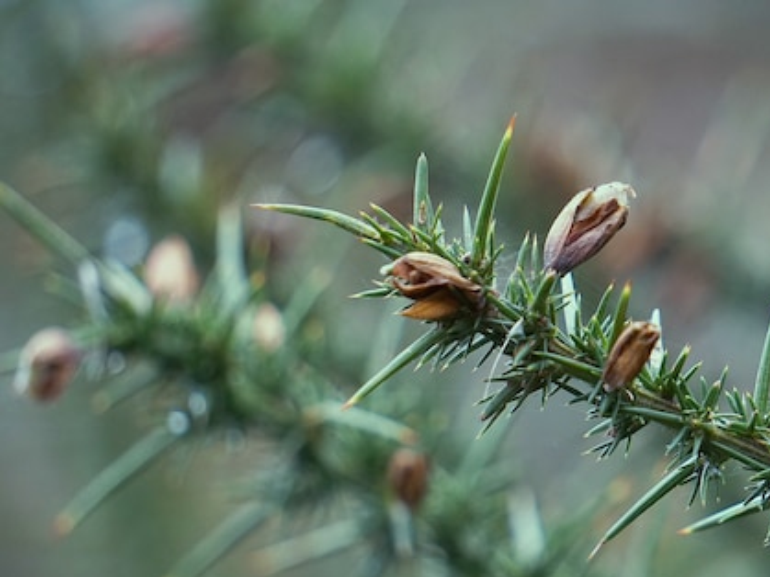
1. Estimate how far from the lens the small bud on stem seen at <46, 364> is.
276 millimetres
2. Estimate the camera's range to the papery bud husk seen at <587, 225>.
221 millimetres
3. depth of the spot at pixel <587, 208>
222 millimetres
4. How far away does the spot at pixel <480, 326> sit from the point where this was shot?
213 millimetres
